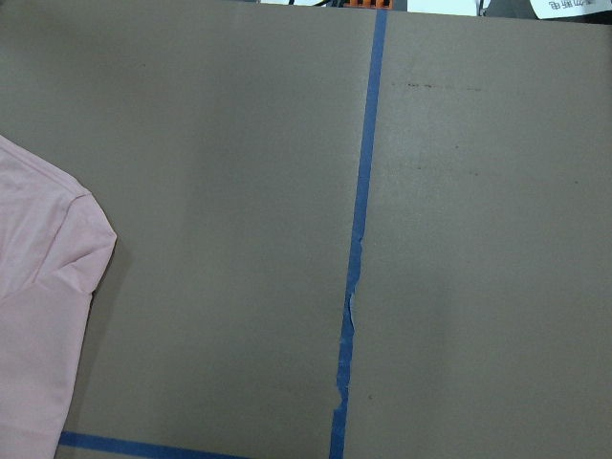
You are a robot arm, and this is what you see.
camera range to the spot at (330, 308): 0.347 meters
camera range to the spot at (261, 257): 0.361 meters
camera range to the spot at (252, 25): 0.422 meters
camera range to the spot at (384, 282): 0.351 meters
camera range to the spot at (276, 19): 0.422 meters
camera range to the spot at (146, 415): 0.333 meters
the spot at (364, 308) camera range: 0.346 meters
